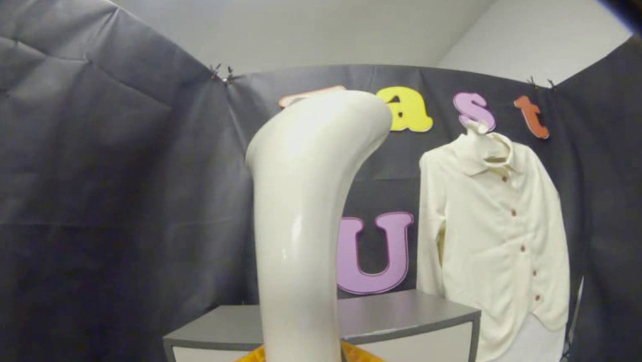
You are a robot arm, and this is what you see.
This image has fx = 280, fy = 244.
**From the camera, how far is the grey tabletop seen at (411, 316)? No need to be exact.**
~398 millimetres

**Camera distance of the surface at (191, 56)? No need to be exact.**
~802 millimetres

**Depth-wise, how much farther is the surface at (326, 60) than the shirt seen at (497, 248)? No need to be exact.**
~1908 millimetres

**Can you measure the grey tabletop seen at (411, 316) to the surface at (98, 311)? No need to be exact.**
~591 millimetres

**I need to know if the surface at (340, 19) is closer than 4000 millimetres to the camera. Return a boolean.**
true

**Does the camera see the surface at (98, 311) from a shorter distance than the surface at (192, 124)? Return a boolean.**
true

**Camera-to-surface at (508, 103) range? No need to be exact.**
~1090 millimetres

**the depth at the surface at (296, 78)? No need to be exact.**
~1095 millimetres

